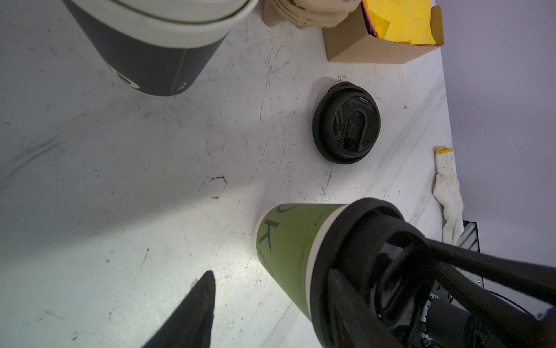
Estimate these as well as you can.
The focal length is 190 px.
From where the picture was taken, the olive-green paper cup @ (285, 250) is about 13.5 centimetres away.
Seen from the camera, point (329, 15) lies at a depth of 18.2 centimetres.
Relative to the camera, point (261, 23) sits at a depth of 20.9 centimetres.
